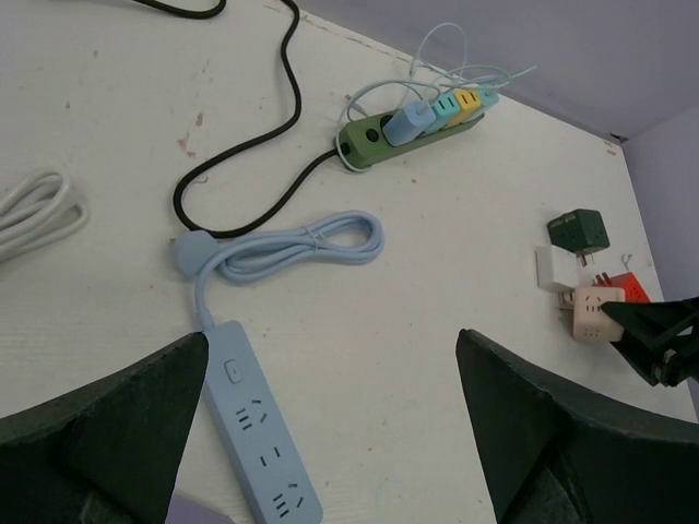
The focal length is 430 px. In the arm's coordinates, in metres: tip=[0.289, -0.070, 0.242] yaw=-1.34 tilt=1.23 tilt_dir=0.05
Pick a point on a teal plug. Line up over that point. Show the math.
Teal plug: pixel (445, 108)
Spot straight below the gripper: (217, 381)
Error right in the picture: about 0.208 m
Error up in the picture: about 0.303 m
Picture right, in the arm's axes = (cos(yaw), sin(yaw)) = (cos(-1.34), sin(-1.34)) = (0.229, -0.973)
Picture up, in the arm's axes = (-sin(yaw), cos(yaw)) = (0.973, 0.229)
Move = error right * picture right + error up * picture up = 0.208 * (0.229, -0.973) + 0.303 * (0.973, 0.229) = (0.342, -0.133) m
Target = tip + move = (0.289, -0.070) + (0.342, -0.133) = (0.631, -0.203) m
Distance to move = sqrt(0.342^2 + (-0.133)^2) = 0.367 m
Lined up before moving (within 0.02 m)? 0.367 >= 0.02, so no
